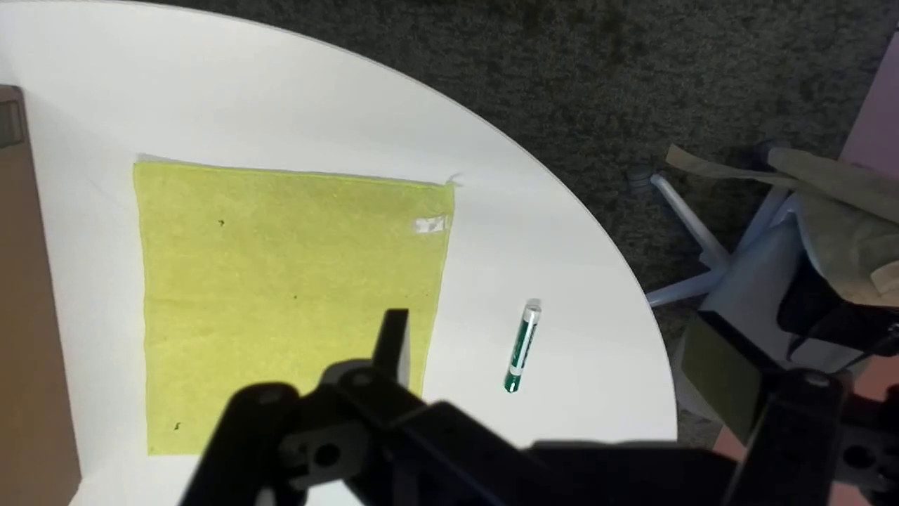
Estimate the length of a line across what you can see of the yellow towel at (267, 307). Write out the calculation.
Physical size ~ 32.0 cm
Endpoints: (145, 307), (436, 307)
Apparent size = 436 - 145 = 291 px
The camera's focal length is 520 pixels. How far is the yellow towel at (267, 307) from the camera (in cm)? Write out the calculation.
Depth = focal length * physical size / apparent size = 520 * 32.0 / 291 = 57.2 cm
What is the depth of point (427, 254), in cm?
58.4
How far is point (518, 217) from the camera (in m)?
0.58
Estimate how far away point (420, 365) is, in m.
0.64
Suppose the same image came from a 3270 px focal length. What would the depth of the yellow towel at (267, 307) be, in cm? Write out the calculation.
Depth = focal length * physical size / apparent size = 3270 * 32.0 / 291 = 359.6 cm
